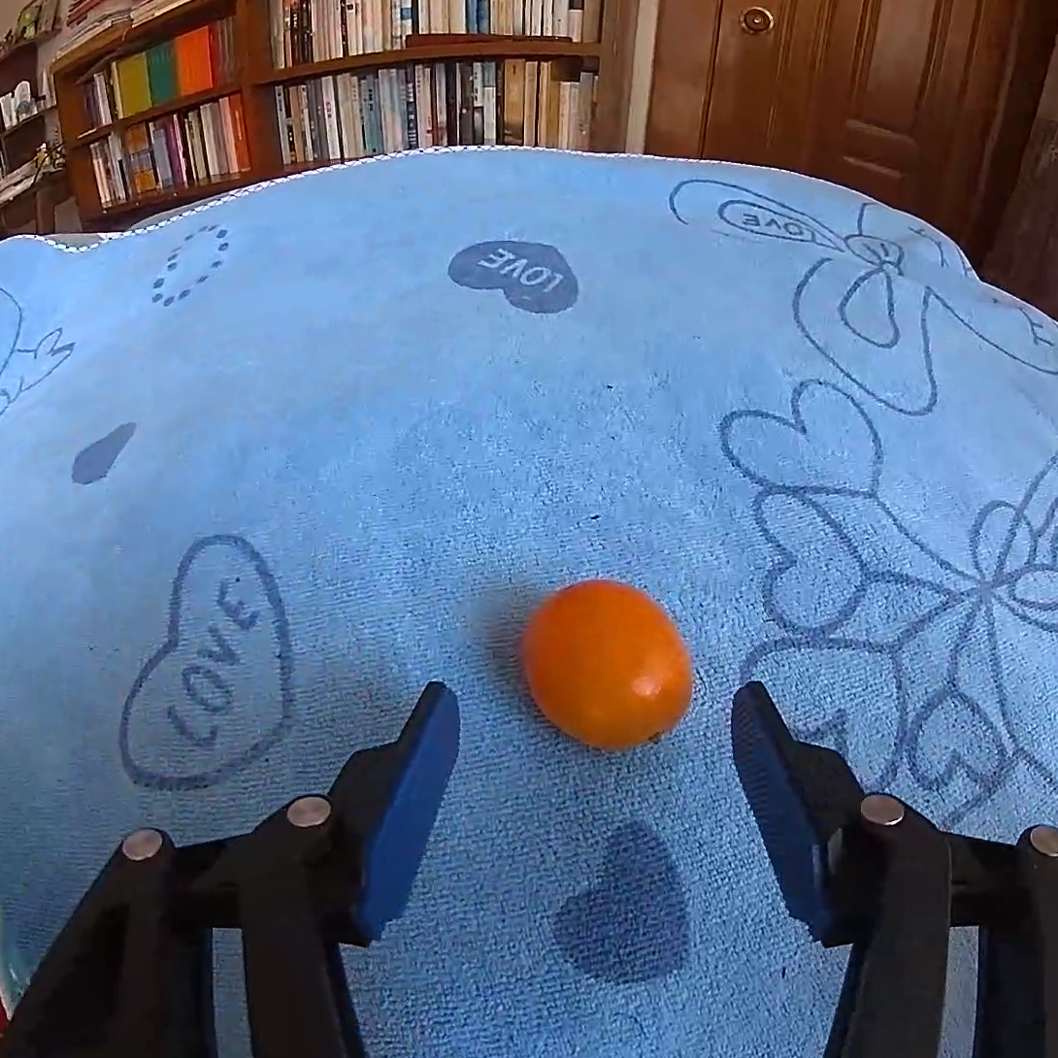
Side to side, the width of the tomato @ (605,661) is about 36 millimeters.
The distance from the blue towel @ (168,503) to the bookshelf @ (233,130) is 1490 millimeters.
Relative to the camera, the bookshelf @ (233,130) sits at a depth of 1001 millimeters.
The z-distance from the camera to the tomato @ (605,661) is 126 millimeters.
